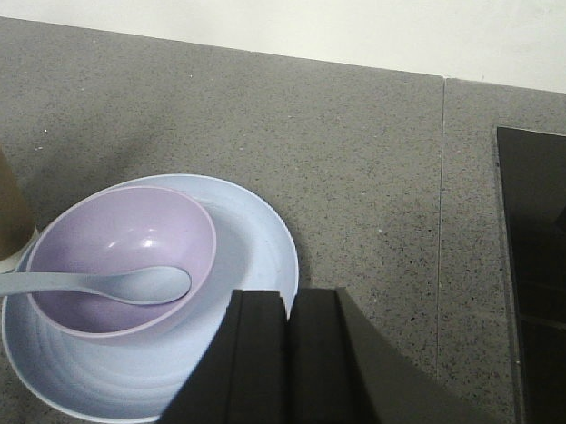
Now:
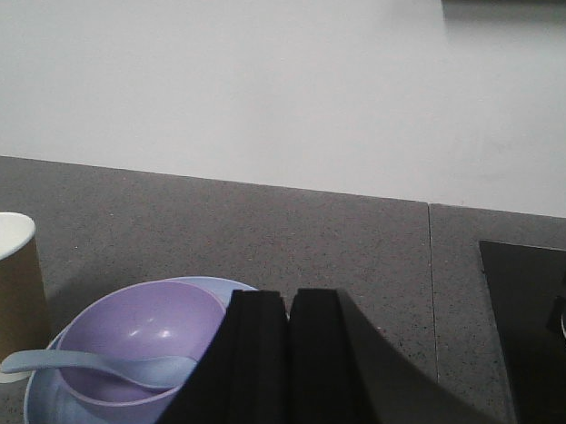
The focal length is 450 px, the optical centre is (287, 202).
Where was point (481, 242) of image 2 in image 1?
[499, 129]
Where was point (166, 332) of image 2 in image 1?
[150, 241]
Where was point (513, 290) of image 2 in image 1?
[529, 188]
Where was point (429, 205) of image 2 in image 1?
[444, 80]
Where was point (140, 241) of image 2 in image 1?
[117, 124]
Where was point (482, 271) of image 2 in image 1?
[497, 164]
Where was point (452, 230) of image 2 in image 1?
[469, 112]
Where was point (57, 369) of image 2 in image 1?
[30, 294]
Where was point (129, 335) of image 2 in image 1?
[108, 246]
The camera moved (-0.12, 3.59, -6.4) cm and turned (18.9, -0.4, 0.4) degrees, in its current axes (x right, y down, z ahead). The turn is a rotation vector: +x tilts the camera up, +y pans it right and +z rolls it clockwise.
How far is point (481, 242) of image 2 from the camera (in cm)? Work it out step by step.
Same point in image 1: (499, 129)
Lens distortion: small
Without the rotation = (499, 129) rotated by (-18.9, 0.4, -0.4) degrees = (503, 277)
Parallax in y = 277 − 242 = 35 px
Pixels from centre = 277 − 202 = 75 px
Depth = (focal length × move down − pixels from centre × move ahead) / parallax = (450 × 3.59 − 75 × (-6.4)) / 35 = (1615.5 − (-480)) / 35 = 2095.5 / 35 = 59.9 cm
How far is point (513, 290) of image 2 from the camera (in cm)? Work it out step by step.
Same point in image 1: (529, 188)
Lens distortion: small
Without the rotation = (529, 188) rotated by (-18.9, 0.4, -0.4) degrees = (545, 339)
Parallax in y = 339 − 290 = 49 px
Pixels from centre = 339 − 202 = 137 px
Depth = (focal length × move down − pixels from centre × move ahead) / parallax = (450 × 3.59 − 137 × (-6.4)) / 49 = (1615.5 − (-876.8)) / 49 = 2492.3 / 49 = 50.9 cm
